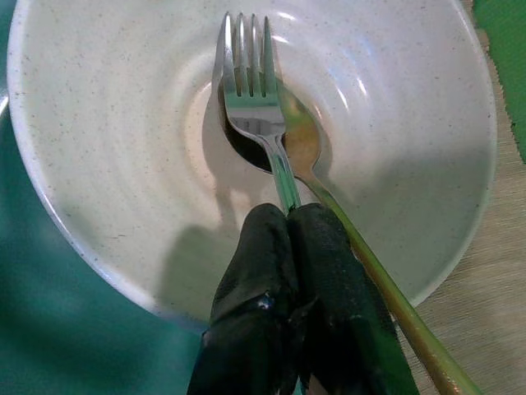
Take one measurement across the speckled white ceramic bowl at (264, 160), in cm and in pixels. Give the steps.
Actual size ~ 16.3 cm
Endpoints: (23, 160), (493, 160)
Apparent size = 493 - 23 = 470 px
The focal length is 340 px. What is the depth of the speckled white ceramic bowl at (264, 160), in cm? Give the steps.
Distance from the camera = focal length * actual size / apparent size = 340 * 16.3 / 470 = 11.8 cm
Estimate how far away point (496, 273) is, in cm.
20.0
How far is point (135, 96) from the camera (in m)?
0.129
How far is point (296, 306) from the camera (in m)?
0.063
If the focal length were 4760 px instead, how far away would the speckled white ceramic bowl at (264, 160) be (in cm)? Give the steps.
Distance from the camera = focal length * actual size / apparent size = 4760 * 16.3 / 470 = 165.1 cm
